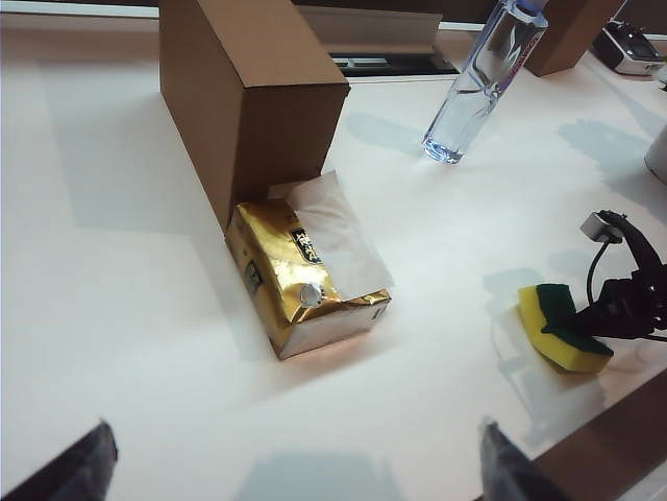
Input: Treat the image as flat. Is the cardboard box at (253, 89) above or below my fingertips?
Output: Above.
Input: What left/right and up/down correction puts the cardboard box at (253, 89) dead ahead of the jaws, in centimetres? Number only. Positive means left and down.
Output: [5.8, -1.5]
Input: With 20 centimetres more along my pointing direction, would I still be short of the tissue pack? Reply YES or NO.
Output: YES.
